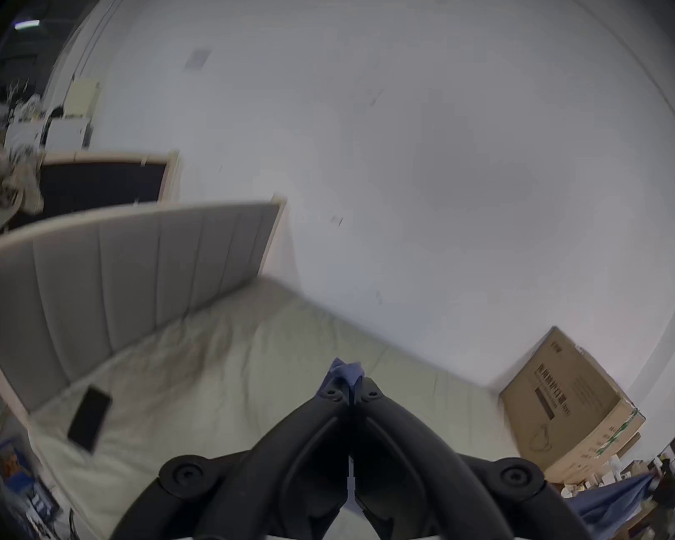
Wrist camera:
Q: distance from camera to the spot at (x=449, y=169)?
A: 86.7 cm.
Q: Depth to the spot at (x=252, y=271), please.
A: 106.2 cm.
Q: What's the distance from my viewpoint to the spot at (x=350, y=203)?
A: 101.6 cm.
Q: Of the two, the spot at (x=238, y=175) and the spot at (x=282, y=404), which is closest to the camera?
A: The spot at (x=282, y=404).
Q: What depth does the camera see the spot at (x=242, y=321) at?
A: 80.2 cm.
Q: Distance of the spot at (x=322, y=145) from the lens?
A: 97.7 cm.
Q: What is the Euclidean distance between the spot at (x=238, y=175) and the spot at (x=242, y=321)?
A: 76.5 cm.
